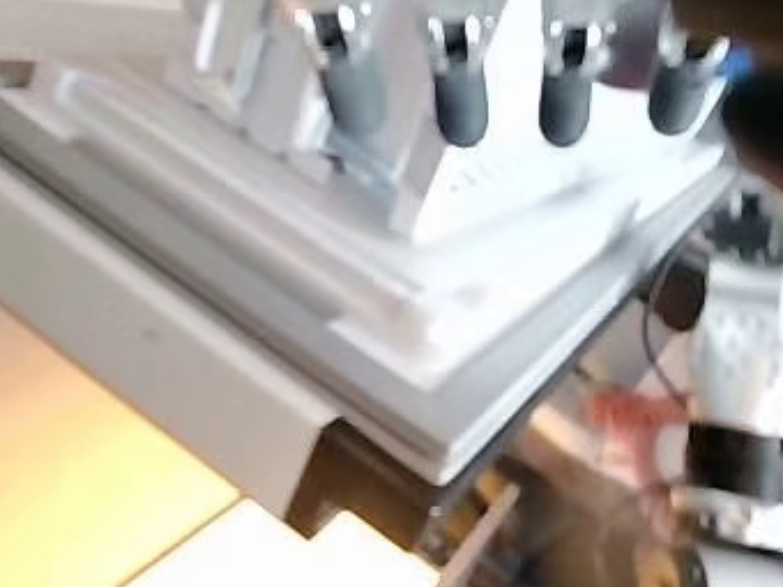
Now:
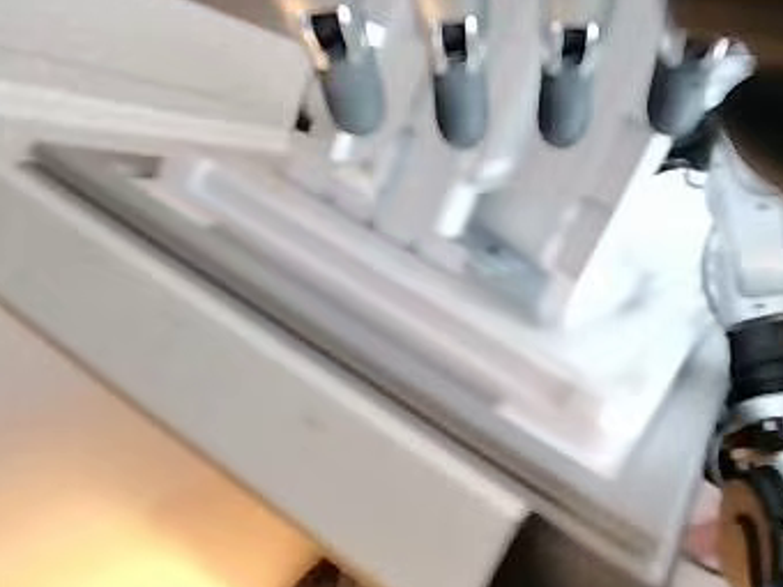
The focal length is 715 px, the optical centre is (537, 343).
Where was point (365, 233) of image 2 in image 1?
[235, 143]
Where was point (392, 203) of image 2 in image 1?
[258, 109]
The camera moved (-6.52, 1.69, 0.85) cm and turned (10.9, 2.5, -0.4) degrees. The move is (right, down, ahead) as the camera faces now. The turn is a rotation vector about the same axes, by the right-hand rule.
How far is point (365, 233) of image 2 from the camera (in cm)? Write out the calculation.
Same point in image 1: (235, 143)
Lens distortion: small
Without the rotation = (235, 143) rotated by (-10.9, -2.5, 0.4) degrees = (210, 279)
Parallax in x = 210 - 365 = -155 px
Pixels from centre = 210 - 537 = -327 px
Depth = (focal length * move right - pixels from centre * move ahead) / parallax = (715 * (-6.52) - (-327) * 0.85) / (-155) = (-4661.8 - (-277.95)) / (-155) = -4383.85 / (-155) = 28.3 cm
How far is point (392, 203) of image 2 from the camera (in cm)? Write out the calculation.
Same point in image 1: (258, 109)
Lens distortion: small
Without the rotation = (258, 109) rotated by (-10.9, -2.5, 0.4) degrees = (235, 248)
Parallax in x = 235 - 392 = -157 px
Pixels from centre = 235 - 537 = -302 px
Depth = (focal length * move right - pixels from centre * move ahead) / parallax = (715 * (-6.52) - (-302) * 0.85) / (-157) = (-4661.8 - (-256.7)) / (-157) = -4405.1 / (-157) = 28.1 cm
